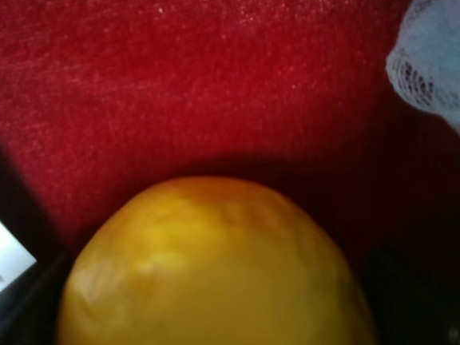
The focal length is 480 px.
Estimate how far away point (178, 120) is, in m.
0.11
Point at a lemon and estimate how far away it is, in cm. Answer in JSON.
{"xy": [212, 267], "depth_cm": 8.2}
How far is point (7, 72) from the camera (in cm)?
10.6
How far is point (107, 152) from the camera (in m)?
0.12
